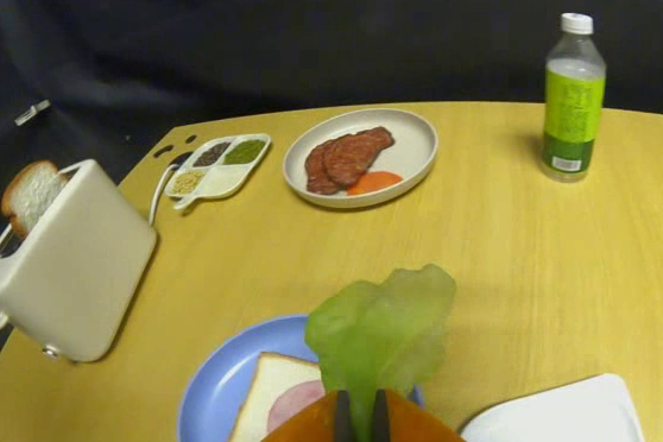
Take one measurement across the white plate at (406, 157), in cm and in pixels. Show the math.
Actual span ≈ 20.9 cm
Edge pixels: (284, 175), (438, 141)
Span in pixels = sqrt((438 - 284)^2 + (175 - 141)^2) = 158 px
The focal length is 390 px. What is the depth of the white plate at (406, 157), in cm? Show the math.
Distance from the camera = focal length * actual span / span in pixels = 390 * 20.9 / 158 = 51.6 cm
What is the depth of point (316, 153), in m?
0.51
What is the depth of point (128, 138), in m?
0.84
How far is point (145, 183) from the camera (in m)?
0.61
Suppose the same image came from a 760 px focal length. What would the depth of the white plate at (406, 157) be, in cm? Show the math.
Distance from the camera = focal length * actual span / span in pixels = 760 * 20.9 / 158 = 100.5 cm
